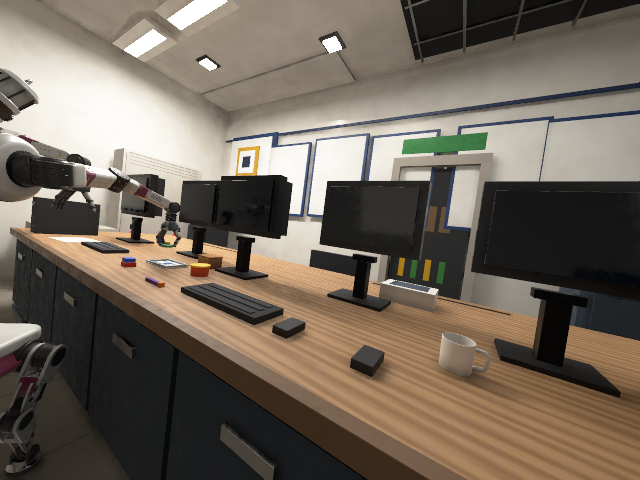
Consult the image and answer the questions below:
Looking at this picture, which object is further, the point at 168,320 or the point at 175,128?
the point at 175,128

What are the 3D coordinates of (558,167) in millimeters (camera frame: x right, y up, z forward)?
(2421, 736, 2393)

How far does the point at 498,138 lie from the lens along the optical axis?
104.59 inches

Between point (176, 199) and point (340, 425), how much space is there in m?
4.57

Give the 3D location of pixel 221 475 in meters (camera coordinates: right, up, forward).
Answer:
(-0.257, -0.614, 0.615)

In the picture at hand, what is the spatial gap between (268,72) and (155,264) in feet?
11.75

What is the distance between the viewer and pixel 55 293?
146.8 cm

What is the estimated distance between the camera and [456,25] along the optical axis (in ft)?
8.15

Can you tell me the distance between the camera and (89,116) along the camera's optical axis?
341.9 cm

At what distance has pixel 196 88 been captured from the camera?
14.699 feet

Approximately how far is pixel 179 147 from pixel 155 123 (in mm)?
505

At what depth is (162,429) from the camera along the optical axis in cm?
77.2

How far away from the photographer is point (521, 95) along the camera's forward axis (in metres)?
2.62

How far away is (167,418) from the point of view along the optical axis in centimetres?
76.3

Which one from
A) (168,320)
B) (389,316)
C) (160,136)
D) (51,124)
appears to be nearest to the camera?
(168,320)

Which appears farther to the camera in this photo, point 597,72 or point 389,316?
point 597,72

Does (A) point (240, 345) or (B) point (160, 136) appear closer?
(A) point (240, 345)

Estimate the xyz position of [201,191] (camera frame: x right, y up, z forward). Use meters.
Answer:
(-0.942, 0.385, 1.873)

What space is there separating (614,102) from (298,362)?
3703mm

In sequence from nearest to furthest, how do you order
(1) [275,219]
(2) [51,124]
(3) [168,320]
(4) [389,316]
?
1. (3) [168,320]
2. (4) [389,316]
3. (1) [275,219]
4. (2) [51,124]

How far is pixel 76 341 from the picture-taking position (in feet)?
4.06

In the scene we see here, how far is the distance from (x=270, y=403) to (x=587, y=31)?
415.7cm

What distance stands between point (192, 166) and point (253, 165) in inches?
51.31
